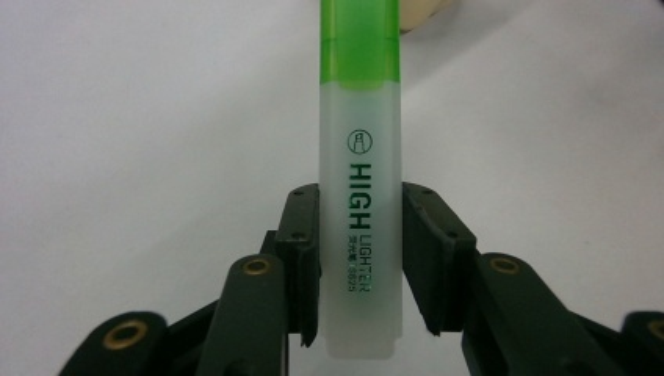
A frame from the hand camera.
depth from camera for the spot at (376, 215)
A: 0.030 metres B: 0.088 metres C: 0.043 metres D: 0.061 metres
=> B
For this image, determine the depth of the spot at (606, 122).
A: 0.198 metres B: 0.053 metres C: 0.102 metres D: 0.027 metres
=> A
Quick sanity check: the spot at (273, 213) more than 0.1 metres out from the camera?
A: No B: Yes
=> B
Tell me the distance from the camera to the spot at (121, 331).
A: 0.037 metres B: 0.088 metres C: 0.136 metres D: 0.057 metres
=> D
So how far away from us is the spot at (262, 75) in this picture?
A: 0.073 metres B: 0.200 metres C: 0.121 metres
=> B
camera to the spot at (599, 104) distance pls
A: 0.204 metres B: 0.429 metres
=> A
